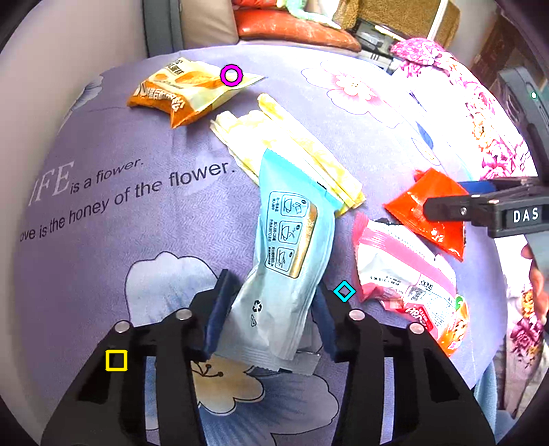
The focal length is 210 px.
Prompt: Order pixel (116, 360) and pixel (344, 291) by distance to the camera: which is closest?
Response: pixel (116, 360)

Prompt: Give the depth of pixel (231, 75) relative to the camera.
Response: 17 centimeters

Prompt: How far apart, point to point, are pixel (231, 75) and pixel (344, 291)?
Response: 22 centimeters

